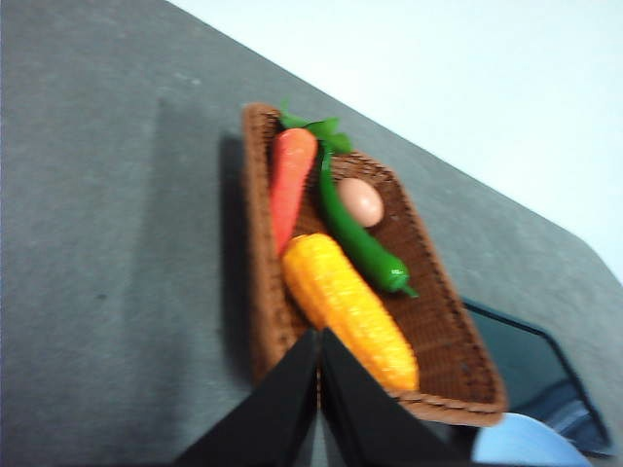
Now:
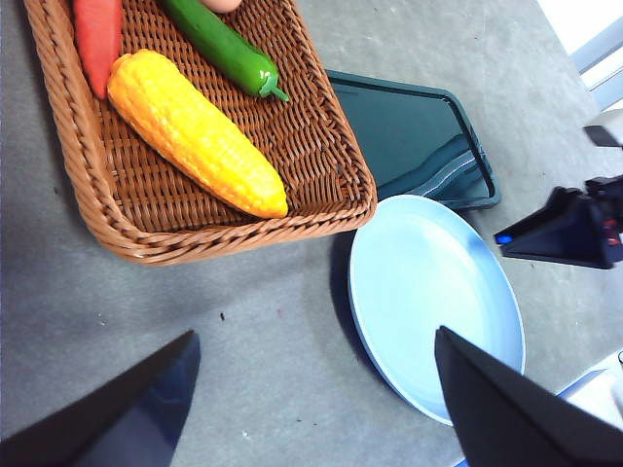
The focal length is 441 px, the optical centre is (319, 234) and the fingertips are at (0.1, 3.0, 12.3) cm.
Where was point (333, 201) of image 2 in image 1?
[460, 395]
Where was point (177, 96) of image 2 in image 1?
[339, 270]
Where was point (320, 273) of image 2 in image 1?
out of view
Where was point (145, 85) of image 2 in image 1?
[316, 257]
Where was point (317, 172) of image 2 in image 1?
[442, 365]
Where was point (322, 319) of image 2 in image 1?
out of view
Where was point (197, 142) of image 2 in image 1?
[349, 308]
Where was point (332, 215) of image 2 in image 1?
[467, 405]
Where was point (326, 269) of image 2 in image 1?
out of view
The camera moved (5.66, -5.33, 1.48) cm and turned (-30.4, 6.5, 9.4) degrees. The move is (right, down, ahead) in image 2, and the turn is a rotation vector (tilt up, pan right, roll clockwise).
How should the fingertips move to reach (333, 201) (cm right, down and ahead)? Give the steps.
In image 1: (460, 395)
Lens distortion: small
Corrected for the turn = (460, 395) rotated by (30.4, -6.5, -9.4) degrees = (406, 134)
Shift in x = 406 - 333 = 73 px
Pixels from centre = 406 - 319 = 87 px
Depth = (focal length * move right - pixels from centre * move ahead) / shift = (441 * 5.66 - 87 * 1.48) / 73 = (2496.06 - 128.76) / 73 = 2367.3 / 73 = 32.4 cm
Right of the camera = (x - centre x) * depth / focal length = (333 - 319) * 32.4 / 441 = 1.0 cm
Down from the camera = (y - centre y) * depth / focal length = (201 - 234) * 32.4 / 441 = -2.4 cm
From the fingertips = (right, down, depth) - fingertips = (1.0, -2.4, 32.4) - (0.1, 3.0, 12.3) = (0.9, -5.4, 20.1) cm
Is that point where the fingertips would close? no
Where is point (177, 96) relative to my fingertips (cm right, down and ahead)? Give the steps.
In image 1: (339, 270)
Lens distortion: small
Corrected for the turn = (339, 270) rotated by (30.4, -6.5, -9.4) degrees = (272, 22)
Shift in x = 272 - 177 = 95 px
Pixels from centre = 272 - 319 = -47 px
Depth = (focal length * move right - pixels from centre * move ahead) / shift = (441 * 5.66 - (-47) * 1.48) / 95 = (2496.06 - (-69.56)) / 95 = 2565.62 / 95 = 27.0 cm
Right of the camera = (x - centre x) * depth / focal length = (177 - 319) * 27.0 / 441 = -8.7 cm
Down from the camera = (y - centre y) * depth / focal length = (96 - 234) * 27.0 / 441 = -8.4 cm
From the fingertips = (right, down, depth) - fingertips = (-8.7, -8.4, 27.0) - (0.1, 3.0, 12.3) = (-8.8, -11.4, 14.7) cm
Is that point where the fingertips would close? no
